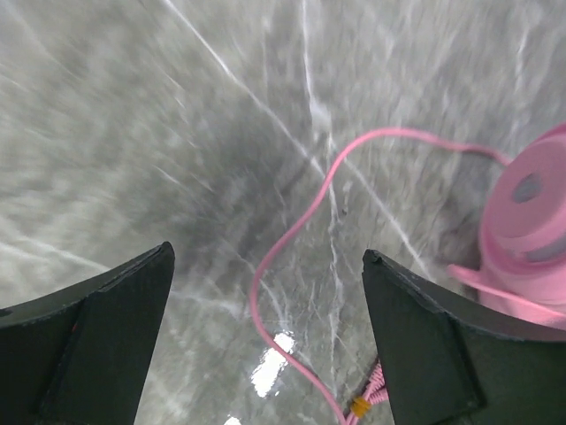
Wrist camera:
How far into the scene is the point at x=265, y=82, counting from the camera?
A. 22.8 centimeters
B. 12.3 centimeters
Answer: A
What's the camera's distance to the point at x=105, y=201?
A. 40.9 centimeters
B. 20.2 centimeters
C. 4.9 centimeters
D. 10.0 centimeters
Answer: B
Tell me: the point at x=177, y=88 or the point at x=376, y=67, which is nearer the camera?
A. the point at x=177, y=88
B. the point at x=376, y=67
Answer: A
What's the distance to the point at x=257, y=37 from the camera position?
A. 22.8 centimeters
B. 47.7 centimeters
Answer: A
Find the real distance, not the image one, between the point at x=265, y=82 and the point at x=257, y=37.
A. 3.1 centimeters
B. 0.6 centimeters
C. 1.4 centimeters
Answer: A
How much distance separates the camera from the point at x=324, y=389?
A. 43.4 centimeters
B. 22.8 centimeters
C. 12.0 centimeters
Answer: B
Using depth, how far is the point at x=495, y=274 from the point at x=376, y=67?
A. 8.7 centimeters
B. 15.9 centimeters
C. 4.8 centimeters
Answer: B
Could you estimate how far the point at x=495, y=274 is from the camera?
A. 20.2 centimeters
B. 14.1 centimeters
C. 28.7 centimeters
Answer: A
